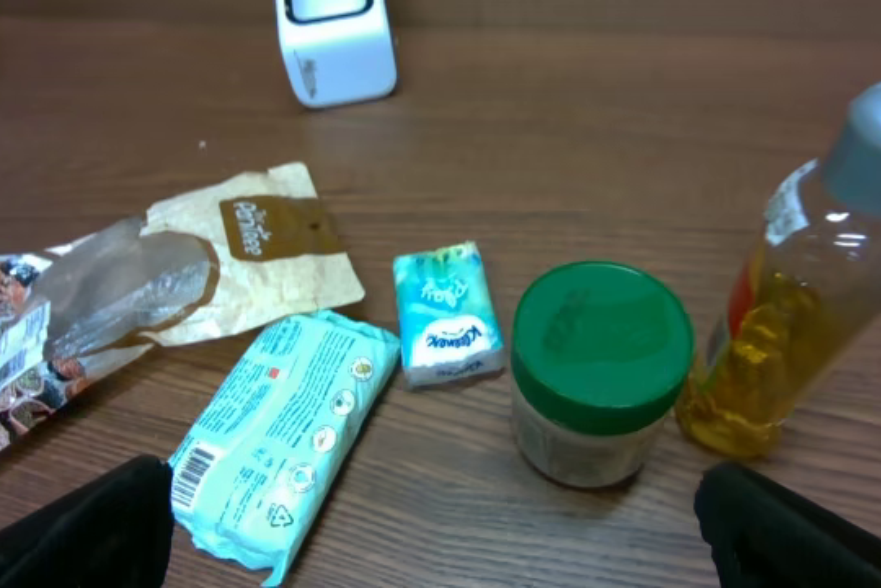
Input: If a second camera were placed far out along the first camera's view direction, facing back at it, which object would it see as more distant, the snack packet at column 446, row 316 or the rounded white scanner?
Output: The snack packet.
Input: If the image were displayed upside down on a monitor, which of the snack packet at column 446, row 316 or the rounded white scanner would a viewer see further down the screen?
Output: The rounded white scanner.
